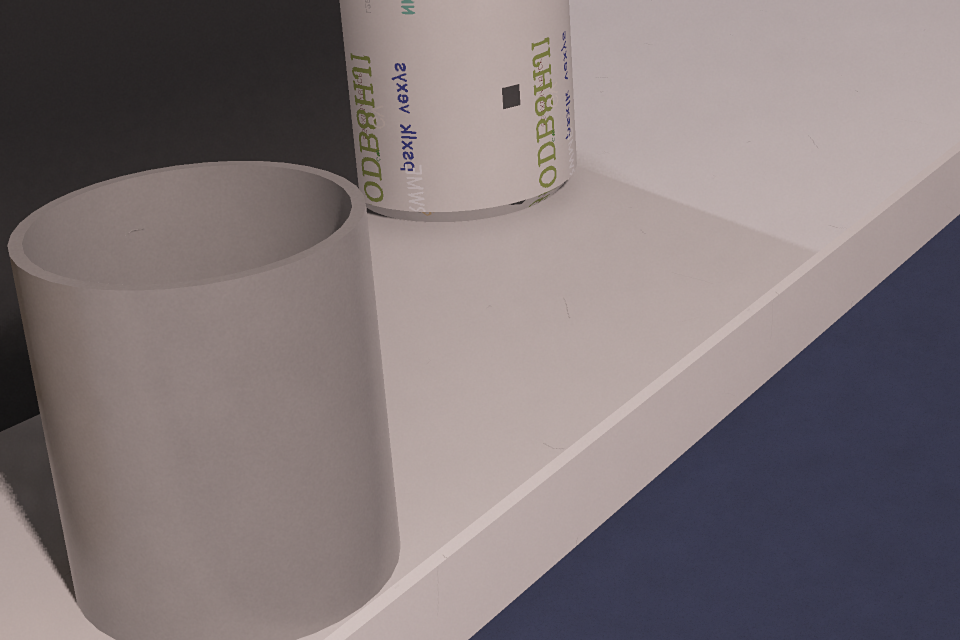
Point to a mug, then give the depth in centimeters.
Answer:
(212, 398), 34.5 centimeters

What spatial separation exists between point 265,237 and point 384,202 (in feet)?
0.629

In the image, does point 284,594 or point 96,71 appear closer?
point 284,594

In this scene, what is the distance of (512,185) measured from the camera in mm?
591

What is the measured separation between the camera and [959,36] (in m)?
0.765

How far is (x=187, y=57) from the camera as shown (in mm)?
492

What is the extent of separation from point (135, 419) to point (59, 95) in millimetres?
147

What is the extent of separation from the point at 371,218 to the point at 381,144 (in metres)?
0.031

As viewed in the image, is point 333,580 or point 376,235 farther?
point 376,235

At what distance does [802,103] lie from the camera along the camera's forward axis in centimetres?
69.2

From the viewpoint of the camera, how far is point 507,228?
58.8 centimetres

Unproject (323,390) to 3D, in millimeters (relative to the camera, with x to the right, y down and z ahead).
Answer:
(-32, 15, 358)

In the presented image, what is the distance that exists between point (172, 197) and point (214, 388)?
0.075 metres

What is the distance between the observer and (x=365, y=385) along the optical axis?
371 millimetres

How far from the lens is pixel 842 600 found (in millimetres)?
1599

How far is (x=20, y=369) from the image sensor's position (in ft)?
1.555

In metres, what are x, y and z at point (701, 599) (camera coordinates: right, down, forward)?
(0.208, 0.262, 1.616)
